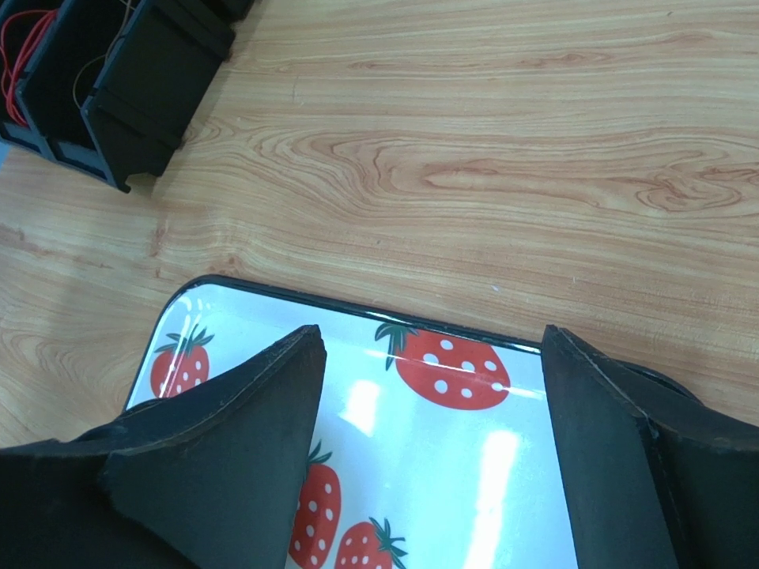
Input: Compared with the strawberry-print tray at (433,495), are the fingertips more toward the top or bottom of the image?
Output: Top.
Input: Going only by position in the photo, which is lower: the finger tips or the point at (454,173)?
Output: The finger tips.
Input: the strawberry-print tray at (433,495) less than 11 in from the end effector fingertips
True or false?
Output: True.
